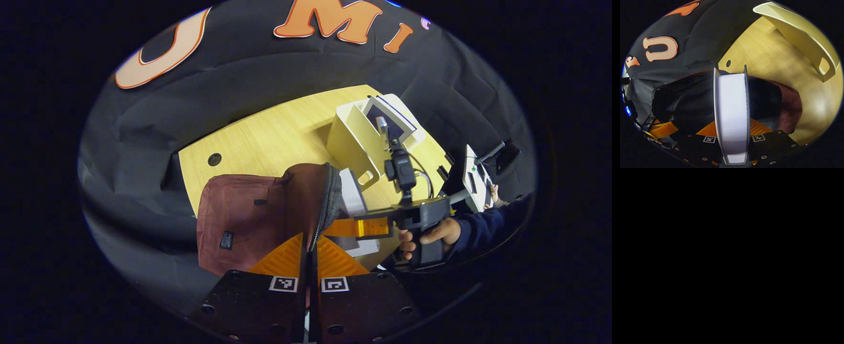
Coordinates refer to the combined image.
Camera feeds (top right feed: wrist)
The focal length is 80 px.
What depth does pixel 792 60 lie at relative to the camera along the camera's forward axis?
189mm

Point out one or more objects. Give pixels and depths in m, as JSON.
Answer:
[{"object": "book", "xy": [731, 112], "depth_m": 0.085}]

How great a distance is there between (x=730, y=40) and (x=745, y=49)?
0.166 metres

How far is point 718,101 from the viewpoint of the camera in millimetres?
90

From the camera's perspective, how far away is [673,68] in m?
0.480

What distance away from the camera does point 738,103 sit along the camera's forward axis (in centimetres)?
8.7

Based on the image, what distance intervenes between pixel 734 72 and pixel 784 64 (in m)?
0.294

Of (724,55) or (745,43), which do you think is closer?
(745,43)

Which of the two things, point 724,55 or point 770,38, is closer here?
point 770,38

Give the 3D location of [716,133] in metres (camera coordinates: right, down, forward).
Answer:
(-0.020, 0.074, 0.077)

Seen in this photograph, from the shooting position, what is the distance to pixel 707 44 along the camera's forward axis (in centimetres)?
39.8

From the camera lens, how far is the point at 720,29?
32.2 cm

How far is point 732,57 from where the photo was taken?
0.476 metres

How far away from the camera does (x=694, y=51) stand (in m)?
0.417

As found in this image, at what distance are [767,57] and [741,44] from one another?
22.2 cm

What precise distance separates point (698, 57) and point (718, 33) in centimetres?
25.3

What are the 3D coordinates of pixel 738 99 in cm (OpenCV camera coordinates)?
(0.8, 2.1, 8.8)

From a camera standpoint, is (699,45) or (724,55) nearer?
(699,45)
